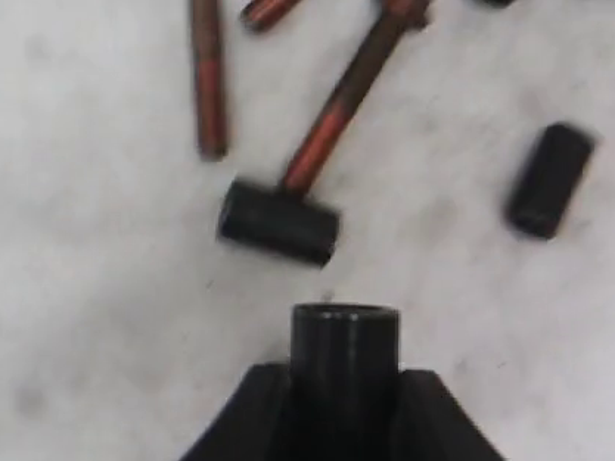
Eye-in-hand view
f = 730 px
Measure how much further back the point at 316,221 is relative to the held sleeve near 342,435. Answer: Approximately 85 millimeters.
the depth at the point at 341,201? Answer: Approximately 206 millimeters.
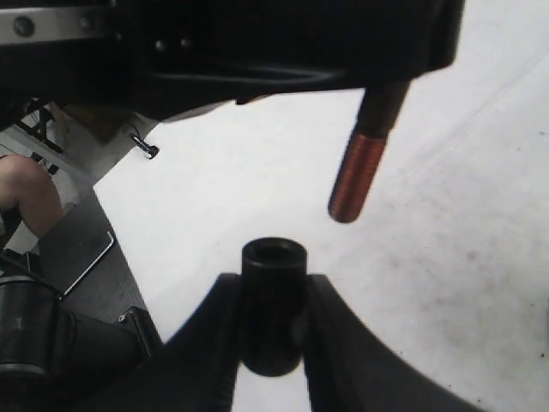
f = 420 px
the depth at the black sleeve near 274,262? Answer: Approximately 106 millimeters.
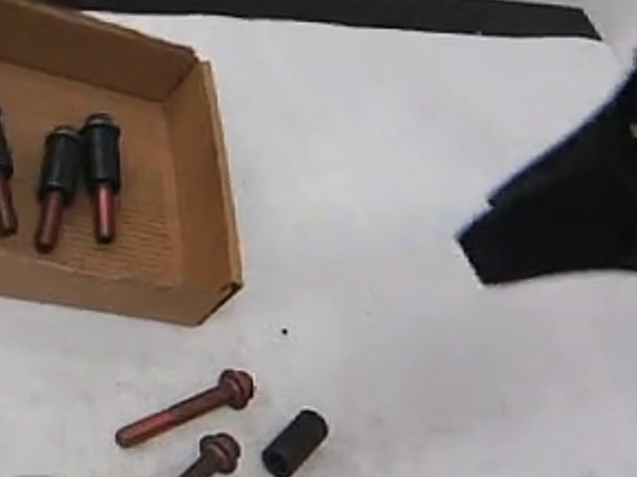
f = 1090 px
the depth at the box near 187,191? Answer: Approximately 571 millimeters.
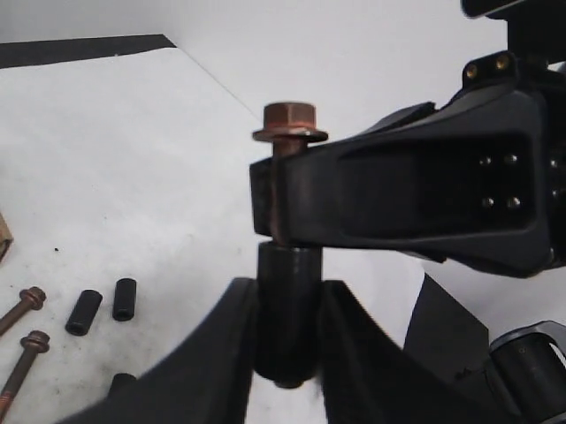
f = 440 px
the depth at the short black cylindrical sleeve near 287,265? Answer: Approximately 108 millimeters.
